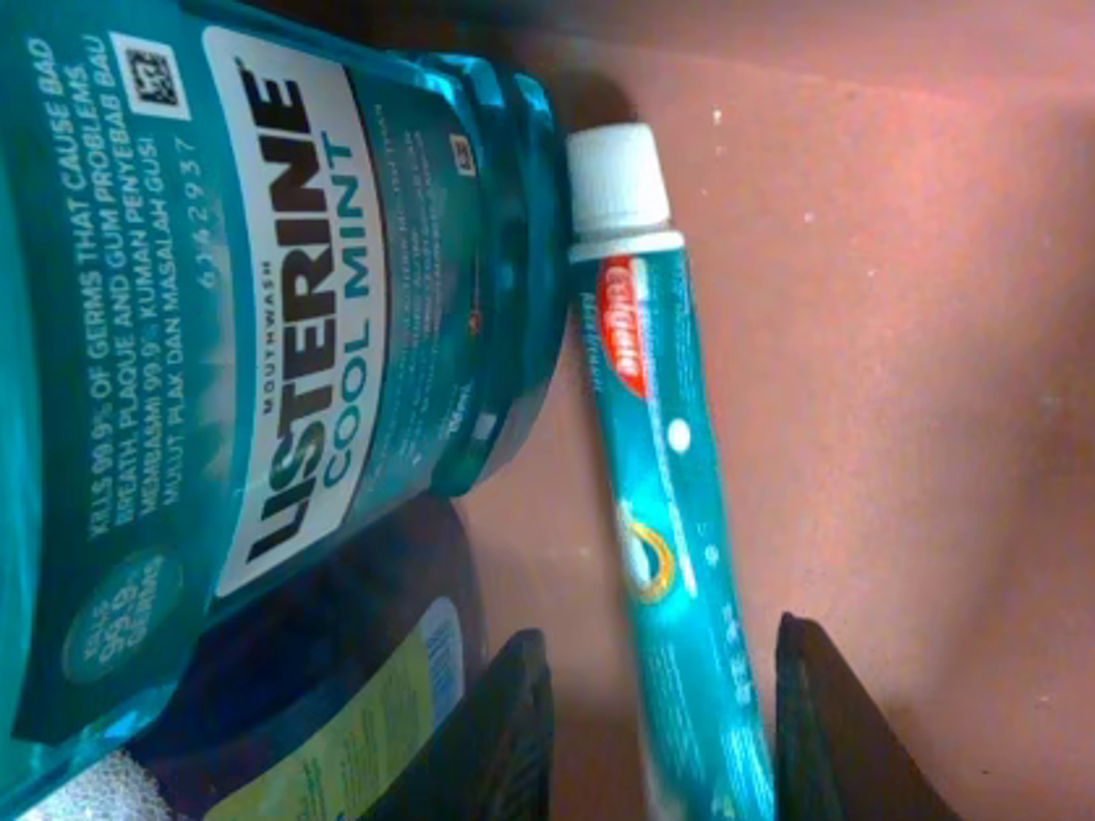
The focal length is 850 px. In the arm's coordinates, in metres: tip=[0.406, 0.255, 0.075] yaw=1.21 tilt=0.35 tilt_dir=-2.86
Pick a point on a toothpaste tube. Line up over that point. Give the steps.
Toothpaste tube: pixel (657, 453)
Spot straight below the gripper: (705, 503)
Offset right in the picture: about -0.008 m
Offset up in the picture: about 0.011 m
Picture right, in the arm's axes = (cos(yaw), sin(yaw)) = (cos(1.21), sin(1.21)) = (0.353, 0.936)
Picture up, in the arm's axes = (-sin(yaw), cos(yaw)) = (-0.936, 0.353)
Move = offset right * picture right + offset up * picture up = -0.008 * (0.353, 0.936) + 0.011 * (-0.936, 0.353) = (-0.013, -0.004) m
Target = tip + move = (0.406, 0.255) + (-0.013, -0.004) = (0.393, 0.251) m
Length of the move = sqrt((-0.013)^2 + (-0.004)^2) = 0.014 m
Lined up before moving (within 0.02 m)? 0.014 < 0.02, so yes
